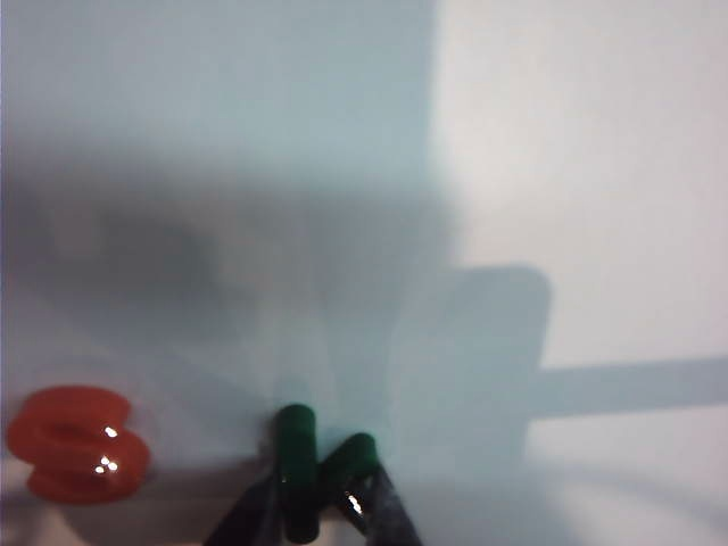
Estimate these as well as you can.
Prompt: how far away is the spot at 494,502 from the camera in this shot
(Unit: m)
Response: It's 0.106 metres away.

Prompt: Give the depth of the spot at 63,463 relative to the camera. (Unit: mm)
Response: Approximately 83 millimetres.

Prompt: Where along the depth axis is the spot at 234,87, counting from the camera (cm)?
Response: Depth: 6.4 centimetres.

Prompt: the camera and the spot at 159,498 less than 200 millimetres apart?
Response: yes

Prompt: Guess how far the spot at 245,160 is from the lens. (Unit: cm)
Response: About 6.8 centimetres.

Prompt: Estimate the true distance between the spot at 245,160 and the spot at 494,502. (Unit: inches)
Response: 3.3 inches

